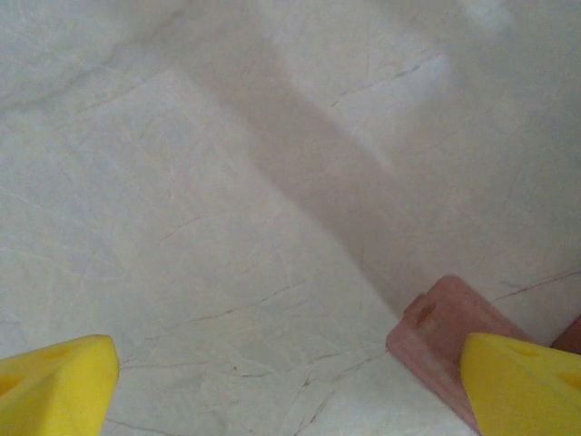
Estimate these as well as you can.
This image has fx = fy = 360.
What is the direct line distance between the strip at (437, 331) and point (546, 334) (cm)?
3.3
Quick one: depth of the strip at (437, 331) (cm)?
11.4
Compute the depth of point (326, 360) in camera coordinates. (in cm)
11.9
At what distance from the camera does point (16, 197) appear (cm)?
13.8
Would point (546, 334) be more than 20cm from the camera in this shot? (Y/N)
N
Give me the depth of point (36, 341). (in cm)
13.4
